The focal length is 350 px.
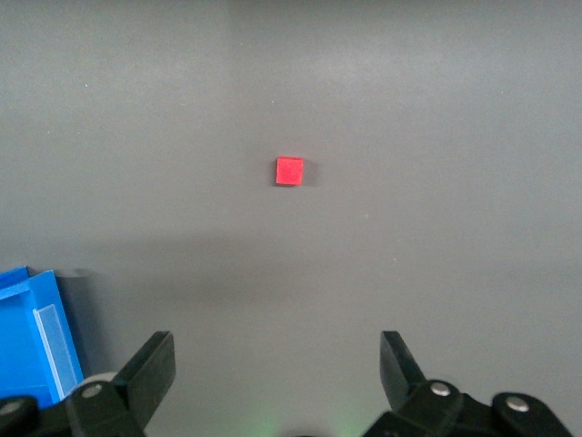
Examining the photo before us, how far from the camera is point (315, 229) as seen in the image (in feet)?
1.832

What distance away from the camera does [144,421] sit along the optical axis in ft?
0.399

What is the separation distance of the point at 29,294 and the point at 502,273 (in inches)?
29.15

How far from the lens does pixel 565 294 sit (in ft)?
1.925

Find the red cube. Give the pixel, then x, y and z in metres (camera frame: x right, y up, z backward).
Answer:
(288, 172), at (-0.007, 0.069, -0.518)

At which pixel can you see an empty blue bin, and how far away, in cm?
(31, 331), 56.9 cm

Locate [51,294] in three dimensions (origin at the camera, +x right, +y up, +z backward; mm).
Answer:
(-381, -117, -549)

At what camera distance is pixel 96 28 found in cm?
48.6

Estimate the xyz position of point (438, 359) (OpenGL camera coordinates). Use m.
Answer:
(0.257, -0.246, -0.617)

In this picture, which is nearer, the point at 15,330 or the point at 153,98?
the point at 153,98

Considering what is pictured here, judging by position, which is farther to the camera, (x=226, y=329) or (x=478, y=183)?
(x=226, y=329)

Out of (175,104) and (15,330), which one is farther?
(15,330)

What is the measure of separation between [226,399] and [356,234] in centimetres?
38.3

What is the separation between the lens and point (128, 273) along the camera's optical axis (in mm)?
577

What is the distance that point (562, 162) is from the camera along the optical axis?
1.746ft

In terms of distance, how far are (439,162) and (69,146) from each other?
22.04 inches

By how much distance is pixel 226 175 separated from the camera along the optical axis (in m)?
0.537

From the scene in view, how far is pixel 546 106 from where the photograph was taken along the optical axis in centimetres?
51.2

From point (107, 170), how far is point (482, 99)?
57.0 centimetres
